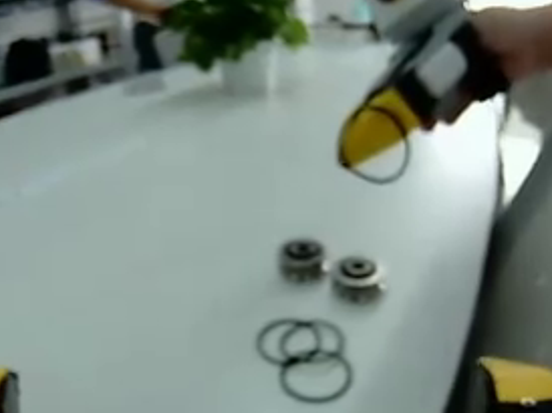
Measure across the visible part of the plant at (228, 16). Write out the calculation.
Actual size ≈ 30.0 cm
Endpoints: (175, 30), (295, 0)
Size in pixels = √((295 − 175)² + (30 − 0)²) = 124 px
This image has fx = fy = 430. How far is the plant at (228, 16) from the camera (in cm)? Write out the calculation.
Depth = focal length × actual size ÷ size in pixels = 430 × 30.0 ÷ 124 = 104.0 cm
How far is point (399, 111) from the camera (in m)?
0.228
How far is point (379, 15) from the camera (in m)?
0.288
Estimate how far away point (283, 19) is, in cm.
96.3
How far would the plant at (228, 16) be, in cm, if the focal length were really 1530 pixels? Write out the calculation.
Depth = focal length × actual size ÷ size in pixels = 1530 × 30.0 ÷ 124 = 370.2 cm
